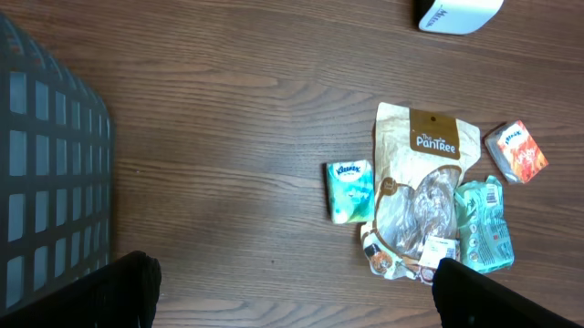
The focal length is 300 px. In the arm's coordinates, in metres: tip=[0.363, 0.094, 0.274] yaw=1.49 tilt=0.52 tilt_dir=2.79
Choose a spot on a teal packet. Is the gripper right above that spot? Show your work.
Teal packet: at (487, 255)
Where the gripper would land: (258, 201)
Offset right in the image ≈ 0.299 m
Offset up in the image ≈ -0.071 m
Image right, in the arm's axes = (cos(yaw), sin(yaw)) = (cos(1.49), sin(1.49)) = (0.081, 0.997)
Image up, in the arm's axes = (-sin(yaw), cos(yaw)) = (-0.997, 0.081)
Move = offset right · image right + offset up · image up = 0.299 · (0.081, 0.997) + (-0.071) · (-0.997, 0.081) = (0.095, 0.292) m
Goal = tip + move = (0.363, 0.094) + (0.095, 0.292) = (0.458, 0.386) m
Distance to move = √(0.095² + 0.292²) = 0.307 m
Lined up (within 0.02 m)? 0.307 ≥ 0.02, so no
